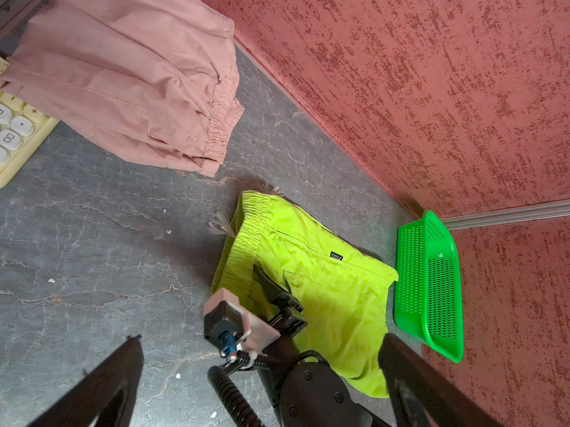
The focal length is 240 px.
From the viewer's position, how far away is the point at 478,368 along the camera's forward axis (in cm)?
76.6

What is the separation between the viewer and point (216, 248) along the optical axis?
383 mm

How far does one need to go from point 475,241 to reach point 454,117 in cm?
51.0

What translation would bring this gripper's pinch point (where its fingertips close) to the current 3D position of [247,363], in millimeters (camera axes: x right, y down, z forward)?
(-33, 106, 172)

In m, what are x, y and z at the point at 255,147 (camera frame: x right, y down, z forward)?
(-0.061, -0.125, 0.481)

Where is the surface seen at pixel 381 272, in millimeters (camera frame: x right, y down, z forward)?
(246, 142, 652)

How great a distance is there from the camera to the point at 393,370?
0.09 metres

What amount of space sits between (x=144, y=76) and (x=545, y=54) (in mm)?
656

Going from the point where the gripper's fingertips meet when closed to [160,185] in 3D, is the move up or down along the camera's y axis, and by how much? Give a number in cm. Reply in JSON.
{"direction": "up", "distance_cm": 8.9}

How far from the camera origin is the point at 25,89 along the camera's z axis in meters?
0.22

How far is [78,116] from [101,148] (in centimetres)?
5.2

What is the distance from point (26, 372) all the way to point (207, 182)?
294 mm

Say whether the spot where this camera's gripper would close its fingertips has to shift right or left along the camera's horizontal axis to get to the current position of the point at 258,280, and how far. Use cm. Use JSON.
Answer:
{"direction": "left", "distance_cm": 3.1}

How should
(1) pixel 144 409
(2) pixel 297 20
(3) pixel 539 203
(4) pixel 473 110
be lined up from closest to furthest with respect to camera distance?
(1) pixel 144 409 → (2) pixel 297 20 → (4) pixel 473 110 → (3) pixel 539 203

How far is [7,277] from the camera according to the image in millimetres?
216

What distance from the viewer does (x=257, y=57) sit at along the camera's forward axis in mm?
534

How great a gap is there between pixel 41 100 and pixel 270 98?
0.40 m

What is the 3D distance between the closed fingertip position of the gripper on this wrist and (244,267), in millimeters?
255

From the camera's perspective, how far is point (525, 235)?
2.702 ft

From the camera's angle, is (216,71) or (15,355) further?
(216,71)

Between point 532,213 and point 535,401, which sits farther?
point 532,213

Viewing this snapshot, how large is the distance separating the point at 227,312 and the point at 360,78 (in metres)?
0.53

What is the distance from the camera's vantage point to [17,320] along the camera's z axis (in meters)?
0.22

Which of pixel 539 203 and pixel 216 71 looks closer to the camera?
pixel 216 71

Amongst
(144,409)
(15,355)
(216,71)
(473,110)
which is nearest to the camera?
(15,355)

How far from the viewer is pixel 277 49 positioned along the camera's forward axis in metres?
0.52

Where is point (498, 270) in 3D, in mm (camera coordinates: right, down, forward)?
(668, 167, 830)
